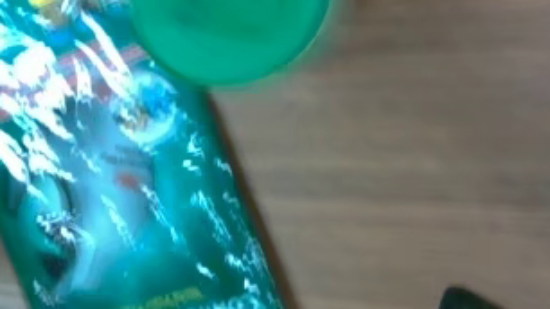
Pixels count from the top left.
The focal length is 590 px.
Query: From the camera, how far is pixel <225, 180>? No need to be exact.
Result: 27 centimeters
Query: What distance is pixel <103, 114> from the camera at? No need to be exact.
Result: 27 centimeters
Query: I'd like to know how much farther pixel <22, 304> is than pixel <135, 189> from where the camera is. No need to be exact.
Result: 5 centimeters
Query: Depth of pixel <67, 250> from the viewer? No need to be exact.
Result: 28 centimeters
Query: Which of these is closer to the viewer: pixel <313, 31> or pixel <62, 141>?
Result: pixel <313, 31>
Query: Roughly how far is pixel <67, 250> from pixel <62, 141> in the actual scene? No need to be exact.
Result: 6 centimeters
